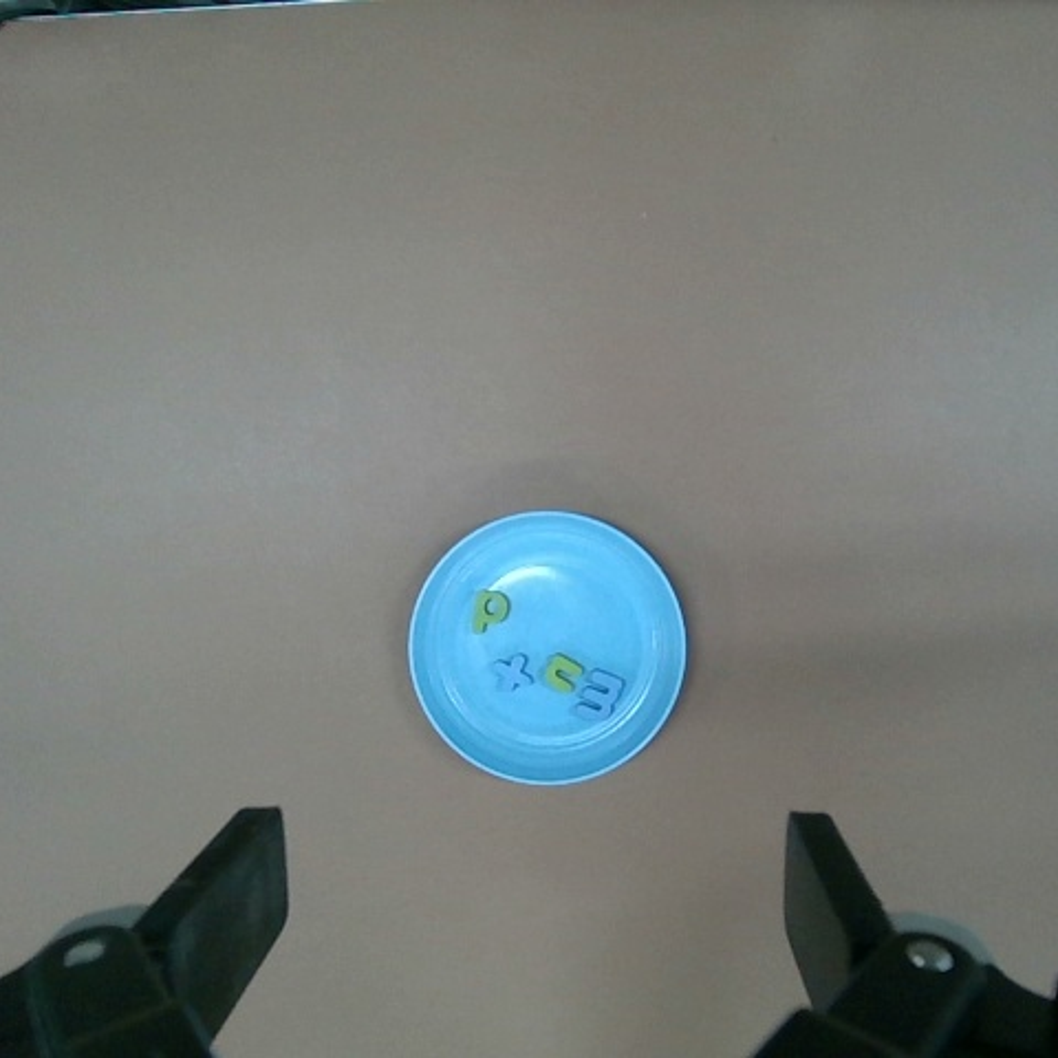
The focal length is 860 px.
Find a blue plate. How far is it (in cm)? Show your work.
Pixel: (629, 587)
Edges: (408, 649), (686, 649)
Apparent size = 686 - 408 = 278 px
Actual size ≈ 20.0 cm
Depth = focal length × actual size / apparent size = 860 × 20.0 / 278 = 61.9 cm
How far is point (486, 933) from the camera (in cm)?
65.1
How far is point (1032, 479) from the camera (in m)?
0.639
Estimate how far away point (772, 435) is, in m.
0.635
